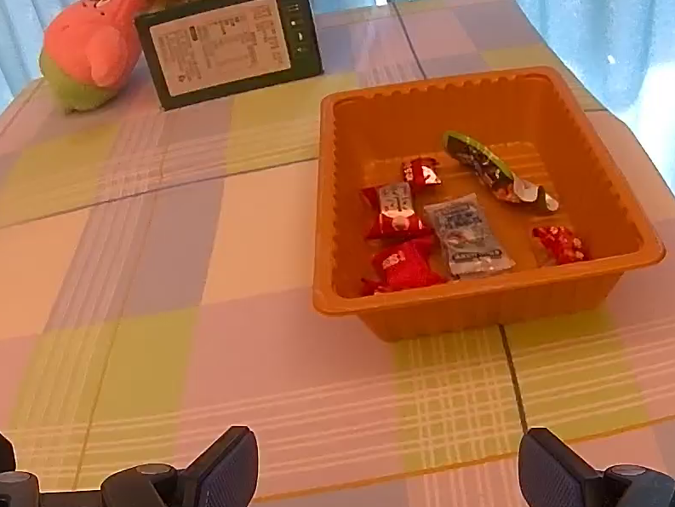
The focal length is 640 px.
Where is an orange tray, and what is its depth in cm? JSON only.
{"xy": [524, 115], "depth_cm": 56.8}
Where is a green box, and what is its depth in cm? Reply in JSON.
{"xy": [241, 34], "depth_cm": 68.9}
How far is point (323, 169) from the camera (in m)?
0.481
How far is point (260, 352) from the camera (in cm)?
44.5
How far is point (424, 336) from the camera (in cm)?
43.3
